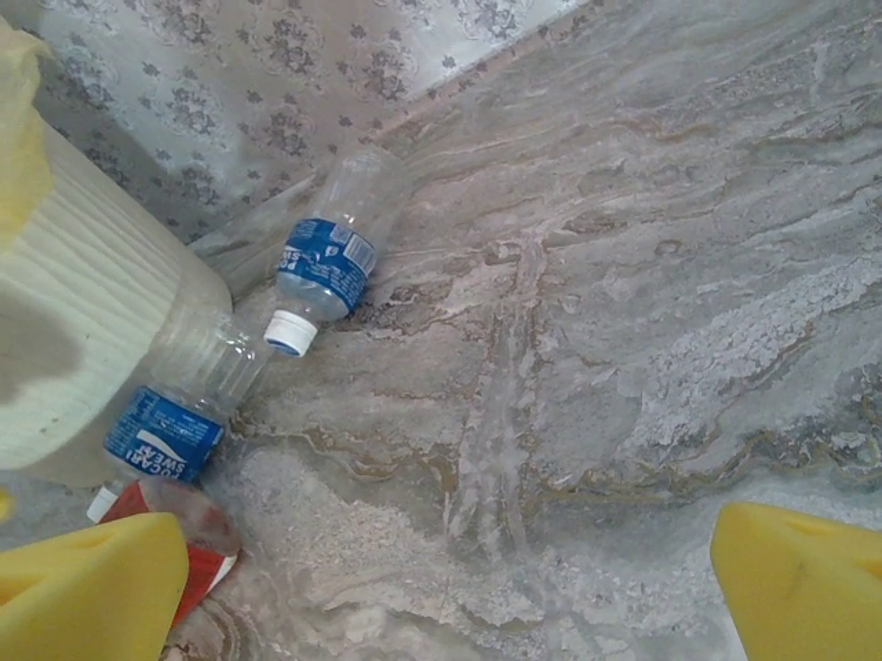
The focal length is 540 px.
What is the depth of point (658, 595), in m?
0.220
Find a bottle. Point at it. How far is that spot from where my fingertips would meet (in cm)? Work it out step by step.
Where the fingertips would meet: at (448, 534), depth ≈ 9.3 cm
Bottle: at (328, 258), depth ≈ 36.1 cm
Forward = object depth - fingertip depth = 36.1 - 9.3 = 26.8 cm
Right of the fingertips ≈ -7.8 cm
Down from the fingertips ≈ -8.4 cm
Straight-line distance = sqrt(forward^2 + right^2 + down^2) = sqrt(26.8^2 + (-7.8)^2 + (-8.4)^2) = 29.1 cm
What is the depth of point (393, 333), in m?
0.369
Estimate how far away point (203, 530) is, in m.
0.308
